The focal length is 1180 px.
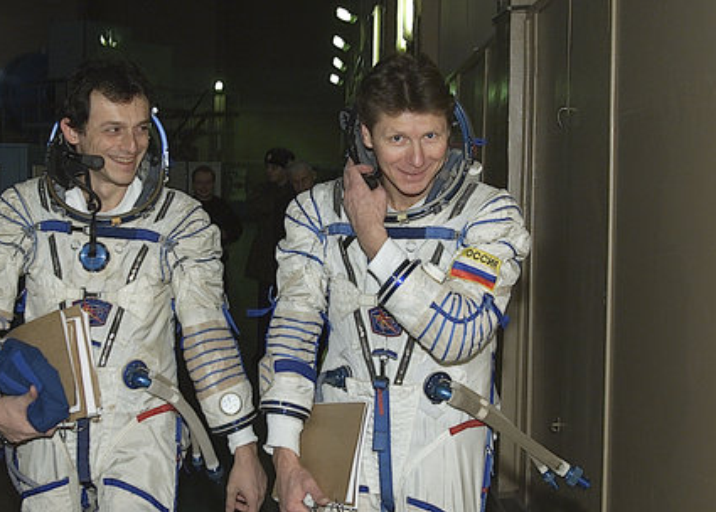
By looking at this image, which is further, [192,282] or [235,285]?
[235,285]

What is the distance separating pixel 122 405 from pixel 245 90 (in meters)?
30.2

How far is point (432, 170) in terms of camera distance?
2.95 metres

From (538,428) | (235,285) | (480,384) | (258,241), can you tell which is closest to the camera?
(480,384)

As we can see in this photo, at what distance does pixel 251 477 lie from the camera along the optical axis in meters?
3.10

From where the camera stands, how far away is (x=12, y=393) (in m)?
3.16

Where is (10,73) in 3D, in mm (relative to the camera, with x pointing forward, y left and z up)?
(22810, 6745, 3552)

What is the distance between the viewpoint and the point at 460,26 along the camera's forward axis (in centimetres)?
946

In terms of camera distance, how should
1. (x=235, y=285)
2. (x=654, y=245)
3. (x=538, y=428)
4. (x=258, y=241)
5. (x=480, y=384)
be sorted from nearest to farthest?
(x=480, y=384) → (x=654, y=245) → (x=538, y=428) → (x=258, y=241) → (x=235, y=285)

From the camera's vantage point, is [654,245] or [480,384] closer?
[480,384]

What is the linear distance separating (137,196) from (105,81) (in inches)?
13.3

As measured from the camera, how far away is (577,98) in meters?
4.81

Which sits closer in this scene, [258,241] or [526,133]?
[526,133]

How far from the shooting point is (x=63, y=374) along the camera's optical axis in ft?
10.4

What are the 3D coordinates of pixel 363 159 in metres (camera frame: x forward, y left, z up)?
(3.02, -0.01, 0.25)

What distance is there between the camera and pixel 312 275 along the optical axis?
3.03 meters

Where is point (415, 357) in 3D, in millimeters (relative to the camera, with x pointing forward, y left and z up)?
(2947, -143, -255)

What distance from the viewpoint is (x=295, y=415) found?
9.58ft

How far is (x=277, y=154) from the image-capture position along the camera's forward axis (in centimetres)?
870

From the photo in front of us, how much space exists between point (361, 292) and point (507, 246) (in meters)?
0.38

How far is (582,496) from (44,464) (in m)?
2.19

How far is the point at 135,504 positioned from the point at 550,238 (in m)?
2.67

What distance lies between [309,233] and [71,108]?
857mm
